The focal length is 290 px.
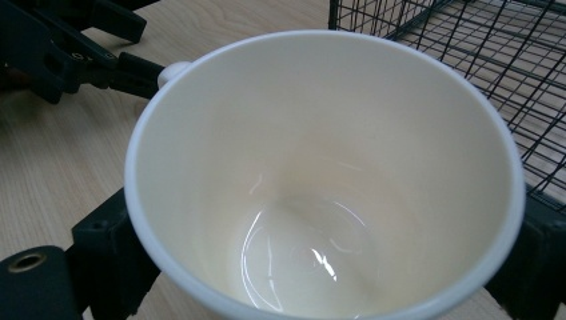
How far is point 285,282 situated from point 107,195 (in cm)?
11.9

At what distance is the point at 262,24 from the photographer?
0.891 feet

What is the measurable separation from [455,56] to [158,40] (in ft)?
0.83

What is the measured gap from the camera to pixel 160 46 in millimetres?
262

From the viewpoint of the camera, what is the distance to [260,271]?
11.3 centimetres

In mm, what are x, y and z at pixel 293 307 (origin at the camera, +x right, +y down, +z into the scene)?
(4, 53, 104)

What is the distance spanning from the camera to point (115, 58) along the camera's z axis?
171 millimetres

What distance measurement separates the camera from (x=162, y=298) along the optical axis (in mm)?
130

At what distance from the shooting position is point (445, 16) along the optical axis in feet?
0.85

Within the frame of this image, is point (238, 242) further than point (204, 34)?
No

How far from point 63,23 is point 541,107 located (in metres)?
0.30

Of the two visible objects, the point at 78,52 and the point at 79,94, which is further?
the point at 79,94

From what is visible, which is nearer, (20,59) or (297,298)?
(297,298)

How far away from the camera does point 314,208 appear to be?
127 millimetres

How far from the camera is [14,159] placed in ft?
0.62

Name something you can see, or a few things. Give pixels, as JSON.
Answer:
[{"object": "mug", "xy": [321, 175]}, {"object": "basket", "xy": [469, 55]}]

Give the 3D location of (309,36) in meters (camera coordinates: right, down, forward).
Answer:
(0.008, -0.035, 0.080)

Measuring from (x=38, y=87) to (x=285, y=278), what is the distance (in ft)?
0.63
